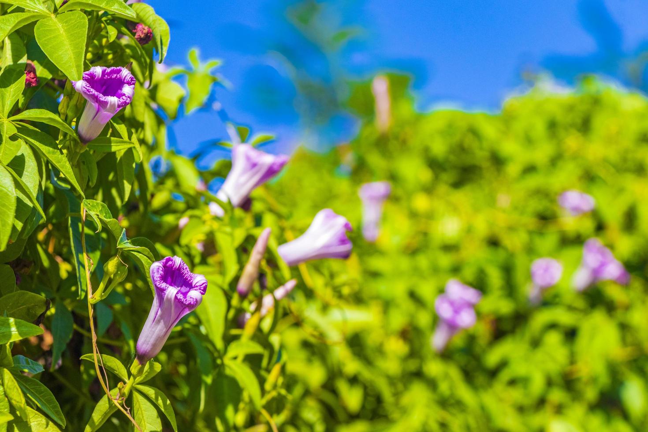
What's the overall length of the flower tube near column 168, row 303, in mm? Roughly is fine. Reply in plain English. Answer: Roughly 57 millimetres at its longest.
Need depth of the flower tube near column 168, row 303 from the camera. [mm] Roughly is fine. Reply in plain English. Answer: It's 471 millimetres away.
